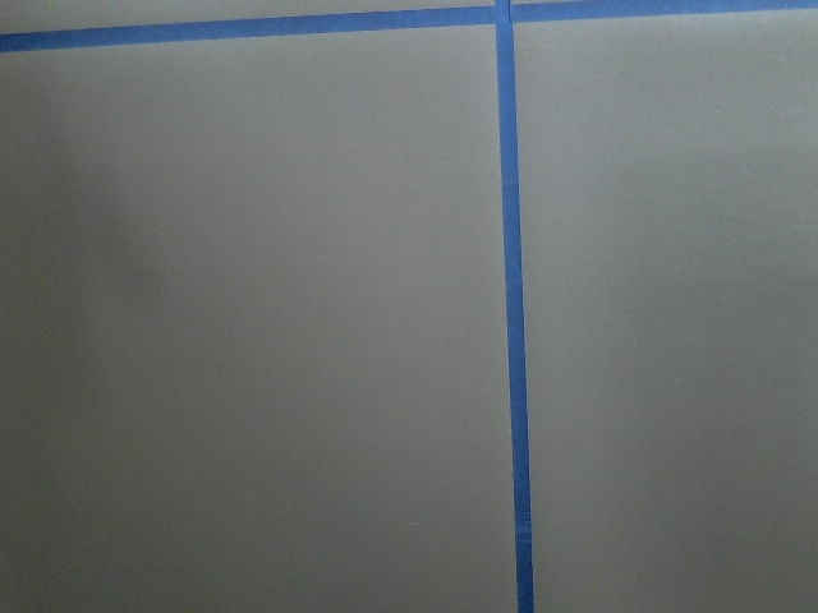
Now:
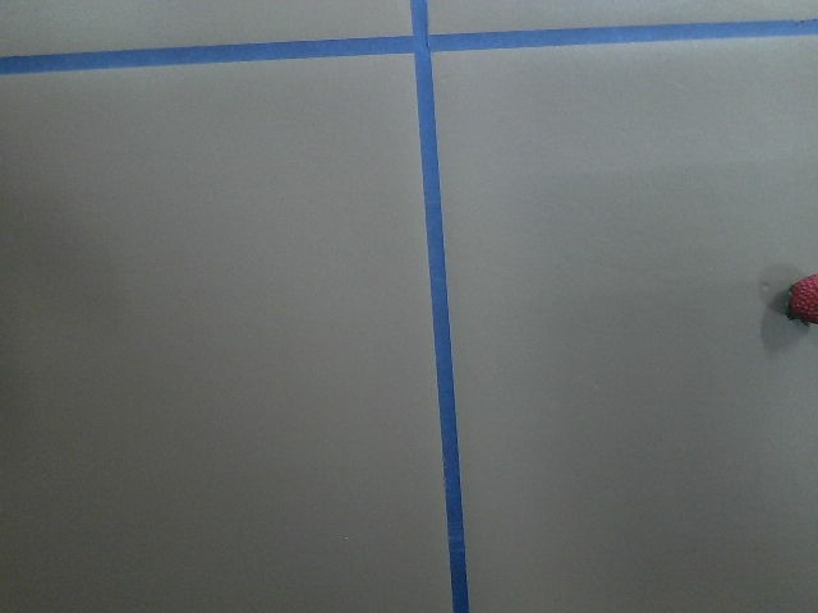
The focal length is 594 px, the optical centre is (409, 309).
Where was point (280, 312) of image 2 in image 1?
[350, 294]
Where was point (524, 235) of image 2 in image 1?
[606, 219]
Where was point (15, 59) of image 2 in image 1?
[89, 31]
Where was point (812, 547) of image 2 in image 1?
out of view
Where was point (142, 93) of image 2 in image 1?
[214, 67]
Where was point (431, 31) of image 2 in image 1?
[513, 1]
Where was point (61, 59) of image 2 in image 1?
[134, 31]
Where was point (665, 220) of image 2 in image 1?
[758, 205]
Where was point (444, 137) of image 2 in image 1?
[524, 113]
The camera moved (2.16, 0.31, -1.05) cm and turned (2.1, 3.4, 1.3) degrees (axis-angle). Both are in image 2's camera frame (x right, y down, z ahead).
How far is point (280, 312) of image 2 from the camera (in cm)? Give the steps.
In image 1: (350, 294)
Lens distortion: small
With the camera's turn undone = (350, 294) rotated by (-2.1, -3.4, -1.3) degrees = (314, 318)
Shift in x = 314 − 280 = 34 px
Pixels from centre = 314 − 409 = -95 px
Depth = (focal length × move right − pixels from centre × move ahead) ÷ shift = (594 × 2.16 − (-95) × (-1.05)) ÷ 34 = (1283.04 − 99.75) ÷ 34 = 1183.29 ÷ 34 = 34.8 cm
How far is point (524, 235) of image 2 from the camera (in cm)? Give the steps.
In image 1: (606, 219)
Lens distortion: small
With the camera's turn undone = (606, 219) rotated by (-2.1, -3.4, -1.3) degrees = (565, 239)
Shift in x = 565 − 524 = 41 px
Pixels from centre = 565 − 409 = 156 px
Depth = (focal length × move right − pixels from centre × move ahead) ÷ shift = (594 × 2.16 − 156 × (-1.05)) ÷ 41 = (1283.04 − (-163.8)) ÷ 41 = 1446.84 ÷ 41 = 35.3 cm
